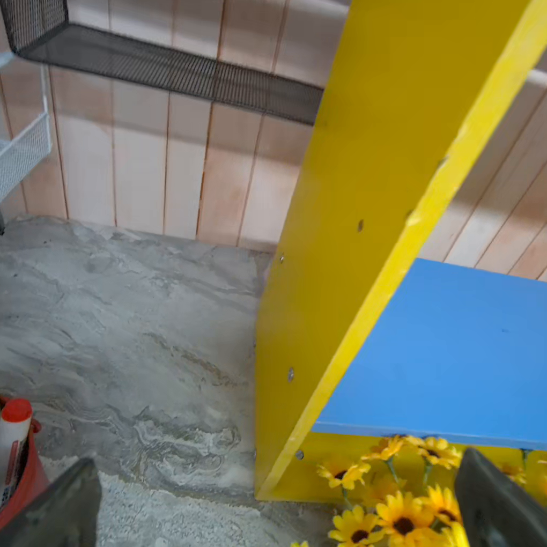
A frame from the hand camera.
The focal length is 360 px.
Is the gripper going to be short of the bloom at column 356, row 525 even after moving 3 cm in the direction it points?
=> yes
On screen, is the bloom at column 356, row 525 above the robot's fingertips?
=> no
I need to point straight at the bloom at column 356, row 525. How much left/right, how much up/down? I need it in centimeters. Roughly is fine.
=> right by 5 cm, down by 16 cm
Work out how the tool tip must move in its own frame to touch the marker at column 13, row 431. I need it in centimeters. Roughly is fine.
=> left by 15 cm, down by 9 cm, forward by 8 cm
